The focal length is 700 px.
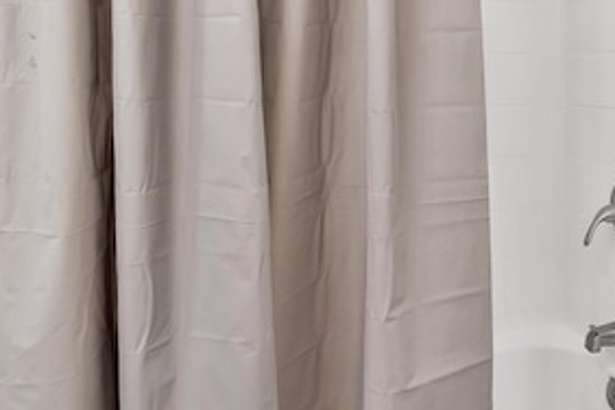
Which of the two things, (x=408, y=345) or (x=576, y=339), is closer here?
(x=408, y=345)

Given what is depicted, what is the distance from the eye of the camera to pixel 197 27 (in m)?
0.92

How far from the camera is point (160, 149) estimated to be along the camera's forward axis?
0.94m

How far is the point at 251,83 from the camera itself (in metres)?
0.89

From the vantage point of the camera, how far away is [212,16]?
2.96 feet

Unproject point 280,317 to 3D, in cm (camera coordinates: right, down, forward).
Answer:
(-3, 16, 106)

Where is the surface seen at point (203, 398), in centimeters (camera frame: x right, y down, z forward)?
(-12, 24, 97)

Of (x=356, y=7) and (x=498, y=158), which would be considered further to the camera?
(x=498, y=158)

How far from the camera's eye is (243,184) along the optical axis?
0.92 m

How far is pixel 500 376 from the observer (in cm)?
182

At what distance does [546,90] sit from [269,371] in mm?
1167

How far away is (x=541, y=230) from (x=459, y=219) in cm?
93

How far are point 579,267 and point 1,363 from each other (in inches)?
51.4

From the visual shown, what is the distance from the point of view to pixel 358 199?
1038 mm

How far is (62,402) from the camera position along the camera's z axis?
3.06 ft

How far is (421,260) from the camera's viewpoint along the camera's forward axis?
3.27 feet

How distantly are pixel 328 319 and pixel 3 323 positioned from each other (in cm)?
41

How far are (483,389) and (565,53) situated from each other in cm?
102

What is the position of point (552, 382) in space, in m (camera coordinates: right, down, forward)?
(0.62, 0.45, 1.77)

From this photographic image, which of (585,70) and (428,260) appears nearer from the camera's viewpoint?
(428,260)

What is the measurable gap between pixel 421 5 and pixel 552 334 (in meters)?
1.15
